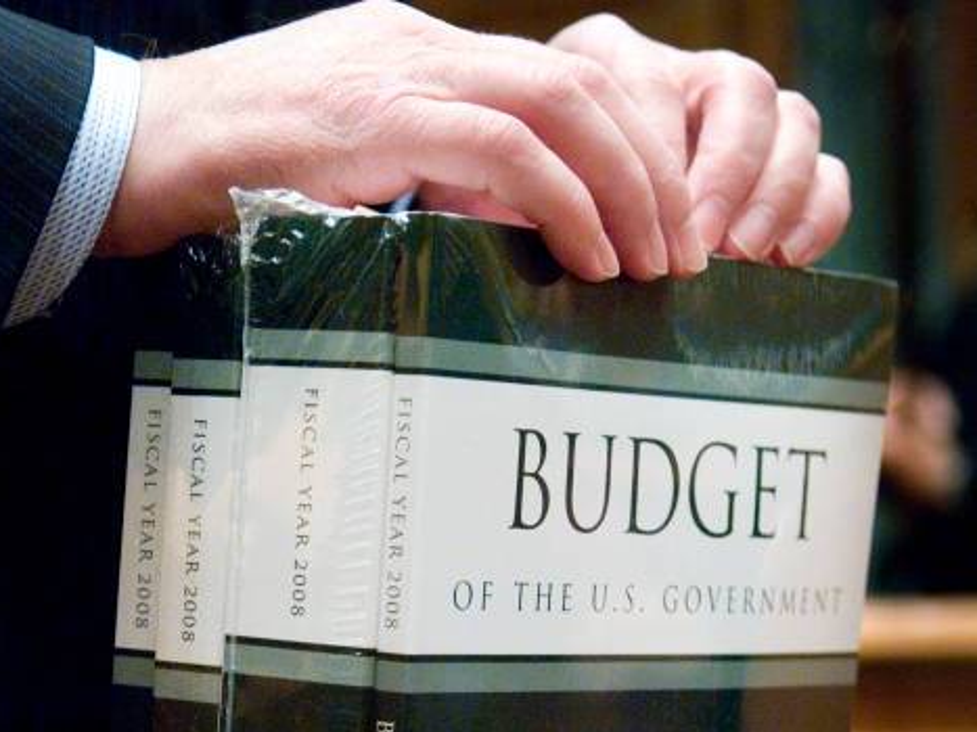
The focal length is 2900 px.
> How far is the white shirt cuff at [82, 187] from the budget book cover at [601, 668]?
179 mm
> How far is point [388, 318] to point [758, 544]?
149 mm
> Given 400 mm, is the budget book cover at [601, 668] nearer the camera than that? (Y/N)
N
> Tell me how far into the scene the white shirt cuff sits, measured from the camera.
723 mm
